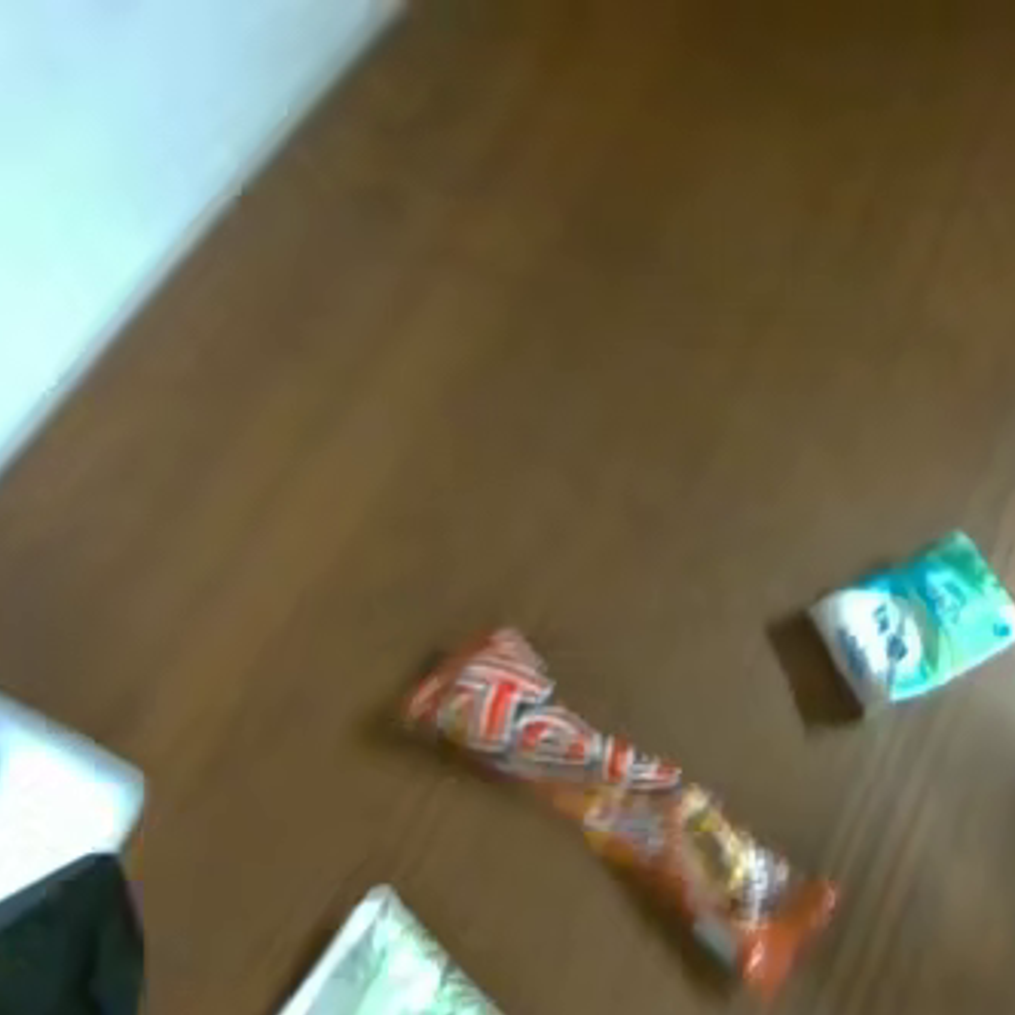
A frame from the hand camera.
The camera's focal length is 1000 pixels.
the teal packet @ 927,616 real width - 0.056 m.
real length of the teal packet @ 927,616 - 0.082 m.
